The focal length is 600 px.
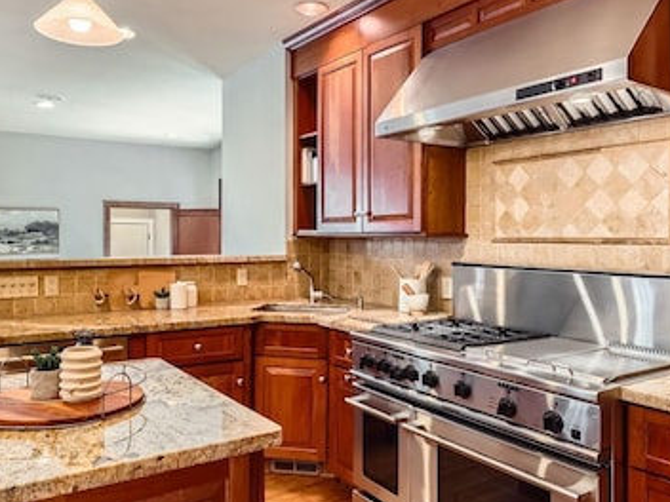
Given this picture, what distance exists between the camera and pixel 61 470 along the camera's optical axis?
3.70 feet

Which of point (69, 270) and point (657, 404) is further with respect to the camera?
point (69, 270)

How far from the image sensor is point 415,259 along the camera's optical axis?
134 inches

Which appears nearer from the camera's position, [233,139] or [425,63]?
[425,63]

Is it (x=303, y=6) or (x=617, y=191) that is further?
(x=303, y=6)

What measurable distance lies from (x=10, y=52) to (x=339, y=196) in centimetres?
250

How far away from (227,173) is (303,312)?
5.84ft

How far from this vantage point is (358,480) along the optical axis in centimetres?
268

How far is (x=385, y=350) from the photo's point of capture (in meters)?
2.51

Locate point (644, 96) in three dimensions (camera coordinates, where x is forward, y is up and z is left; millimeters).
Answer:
(2024, 525, -1044)

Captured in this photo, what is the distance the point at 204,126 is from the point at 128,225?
2.53 metres

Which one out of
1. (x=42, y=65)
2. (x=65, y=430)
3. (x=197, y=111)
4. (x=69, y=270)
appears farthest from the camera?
(x=197, y=111)

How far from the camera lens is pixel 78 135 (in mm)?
7184

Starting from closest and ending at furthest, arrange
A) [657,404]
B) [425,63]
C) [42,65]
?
1. [657,404]
2. [425,63]
3. [42,65]

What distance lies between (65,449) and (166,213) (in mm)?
7381

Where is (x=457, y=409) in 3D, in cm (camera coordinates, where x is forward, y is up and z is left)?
(215, -56, -43)

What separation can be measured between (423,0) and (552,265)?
1383 mm

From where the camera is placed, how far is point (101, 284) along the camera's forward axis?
334cm

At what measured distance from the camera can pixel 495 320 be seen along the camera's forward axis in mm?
2777

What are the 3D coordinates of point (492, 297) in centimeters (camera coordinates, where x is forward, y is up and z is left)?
(280, -21, -73)

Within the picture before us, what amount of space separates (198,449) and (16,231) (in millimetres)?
6659

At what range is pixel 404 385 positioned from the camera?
7.85 feet

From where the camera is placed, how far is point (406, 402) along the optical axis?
2391 mm
